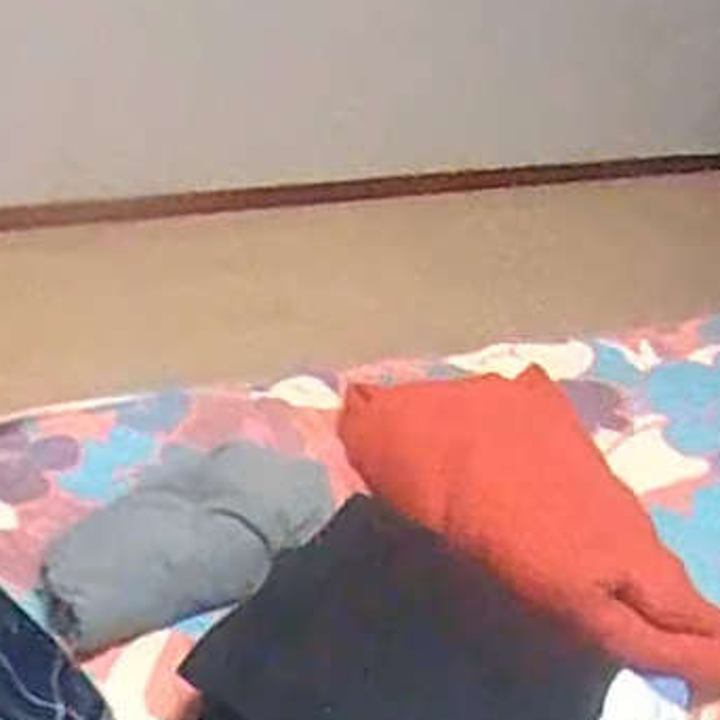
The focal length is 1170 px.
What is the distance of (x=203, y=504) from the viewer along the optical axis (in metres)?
0.68

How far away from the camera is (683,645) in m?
0.66

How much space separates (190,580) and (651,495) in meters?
0.32

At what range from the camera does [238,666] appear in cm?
59.6

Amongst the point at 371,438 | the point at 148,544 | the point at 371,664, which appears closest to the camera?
the point at 371,664

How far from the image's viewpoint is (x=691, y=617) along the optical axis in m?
0.66

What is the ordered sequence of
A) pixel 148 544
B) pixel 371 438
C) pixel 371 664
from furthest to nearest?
pixel 371 438 → pixel 148 544 → pixel 371 664

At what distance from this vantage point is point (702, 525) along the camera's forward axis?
2.546 feet

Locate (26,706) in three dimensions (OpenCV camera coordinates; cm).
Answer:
(-8.6, 8.9, 29.4)

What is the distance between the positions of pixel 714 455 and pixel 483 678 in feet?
1.02

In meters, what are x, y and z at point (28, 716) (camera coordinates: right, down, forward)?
(-0.085, 0.092, 0.293)

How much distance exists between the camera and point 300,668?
0.60 metres

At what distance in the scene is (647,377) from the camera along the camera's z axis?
874mm

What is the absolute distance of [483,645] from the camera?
60.5cm

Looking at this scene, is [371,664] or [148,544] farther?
[148,544]

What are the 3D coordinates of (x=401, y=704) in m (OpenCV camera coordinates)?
(0.021, 0.173, 0.585)

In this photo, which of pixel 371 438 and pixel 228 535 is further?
pixel 371 438

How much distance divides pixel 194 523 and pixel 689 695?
0.30 m

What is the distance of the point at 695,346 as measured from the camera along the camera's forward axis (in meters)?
0.93

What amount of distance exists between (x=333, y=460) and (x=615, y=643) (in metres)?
0.23

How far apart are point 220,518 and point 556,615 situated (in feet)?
0.66

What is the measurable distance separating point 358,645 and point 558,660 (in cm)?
10.3
